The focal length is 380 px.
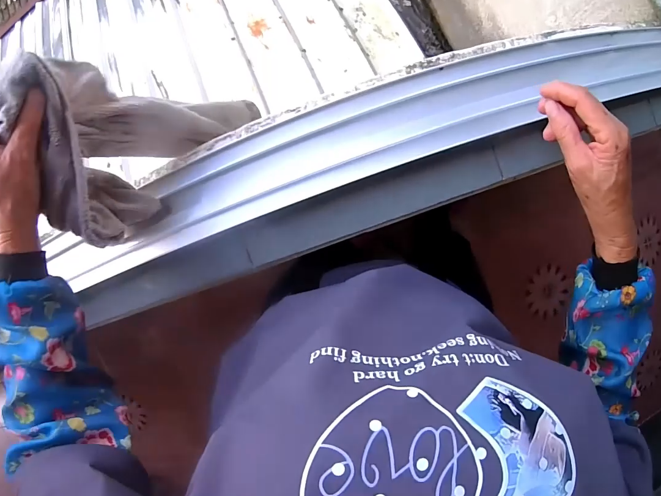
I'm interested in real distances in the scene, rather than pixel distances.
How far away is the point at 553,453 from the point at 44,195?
39.8 cm

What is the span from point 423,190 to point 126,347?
1422mm

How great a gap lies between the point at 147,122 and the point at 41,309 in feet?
0.719

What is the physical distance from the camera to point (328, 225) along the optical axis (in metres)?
0.397

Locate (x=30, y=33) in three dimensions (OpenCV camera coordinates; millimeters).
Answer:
(-1667, -1364, 1452)

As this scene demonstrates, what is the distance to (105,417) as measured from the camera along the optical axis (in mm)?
252

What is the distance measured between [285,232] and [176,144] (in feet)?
0.520

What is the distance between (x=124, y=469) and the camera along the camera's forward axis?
0.225 m

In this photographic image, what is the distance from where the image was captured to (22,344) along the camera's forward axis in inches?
8.47

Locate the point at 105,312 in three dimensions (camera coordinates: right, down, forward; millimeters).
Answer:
(-291, 84, 426)

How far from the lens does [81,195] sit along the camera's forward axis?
25.5cm

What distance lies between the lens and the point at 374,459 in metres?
0.159

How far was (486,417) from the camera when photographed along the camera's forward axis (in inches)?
6.90

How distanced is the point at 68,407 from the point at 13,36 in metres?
2.530

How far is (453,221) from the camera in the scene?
108.6cm

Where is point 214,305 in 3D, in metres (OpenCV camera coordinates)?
(-0.411, 0.208, 1.298)

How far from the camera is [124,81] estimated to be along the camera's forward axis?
4.723 feet
